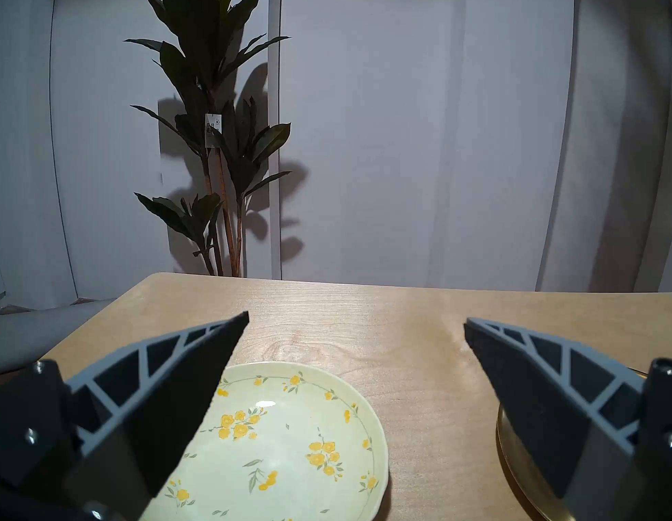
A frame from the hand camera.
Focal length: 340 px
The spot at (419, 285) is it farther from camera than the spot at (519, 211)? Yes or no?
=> yes
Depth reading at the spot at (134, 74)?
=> 4.8 ft
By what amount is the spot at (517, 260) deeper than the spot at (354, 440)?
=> 4.1 ft
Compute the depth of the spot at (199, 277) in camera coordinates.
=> 1.8 ft
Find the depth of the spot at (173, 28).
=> 3.2 ft
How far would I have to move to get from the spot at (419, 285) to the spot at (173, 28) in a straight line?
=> 5.1 ft
